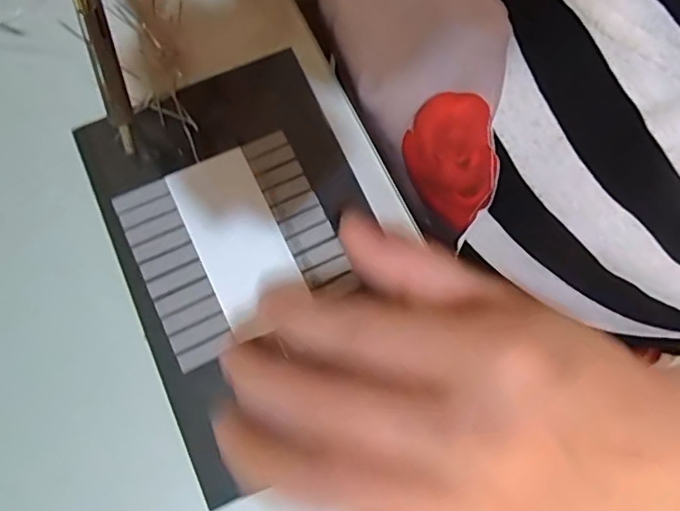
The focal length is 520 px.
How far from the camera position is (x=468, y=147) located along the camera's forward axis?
0.20 meters

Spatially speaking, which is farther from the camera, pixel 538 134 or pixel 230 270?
pixel 230 270

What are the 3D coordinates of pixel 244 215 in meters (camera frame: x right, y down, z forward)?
(-0.040, -0.017, 0.218)

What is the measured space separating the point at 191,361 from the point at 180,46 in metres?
0.14

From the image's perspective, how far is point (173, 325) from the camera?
0.679 feet

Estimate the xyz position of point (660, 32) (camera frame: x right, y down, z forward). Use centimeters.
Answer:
(9.2, -6.4, 14.9)

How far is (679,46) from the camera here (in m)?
0.15

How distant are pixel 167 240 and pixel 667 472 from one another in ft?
0.63

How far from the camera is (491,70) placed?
187 millimetres

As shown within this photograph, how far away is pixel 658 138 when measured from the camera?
0.15 m

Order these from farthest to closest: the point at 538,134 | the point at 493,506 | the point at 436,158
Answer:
the point at 436,158
the point at 538,134
the point at 493,506

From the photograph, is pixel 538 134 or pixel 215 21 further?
pixel 215 21

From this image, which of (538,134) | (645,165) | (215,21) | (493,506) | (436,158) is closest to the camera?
(493,506)

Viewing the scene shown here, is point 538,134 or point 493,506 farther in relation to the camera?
point 538,134

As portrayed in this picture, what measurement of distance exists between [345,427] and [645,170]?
0.12 meters

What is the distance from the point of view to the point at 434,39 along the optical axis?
20.0 cm

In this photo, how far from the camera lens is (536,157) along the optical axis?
0.18 meters

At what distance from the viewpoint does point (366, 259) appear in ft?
0.58

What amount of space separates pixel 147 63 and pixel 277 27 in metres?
0.06

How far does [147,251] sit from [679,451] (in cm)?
19.8

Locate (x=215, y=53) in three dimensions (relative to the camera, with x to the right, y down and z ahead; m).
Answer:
(-0.058, -0.094, 0.242)

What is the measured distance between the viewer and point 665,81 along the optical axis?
0.15m
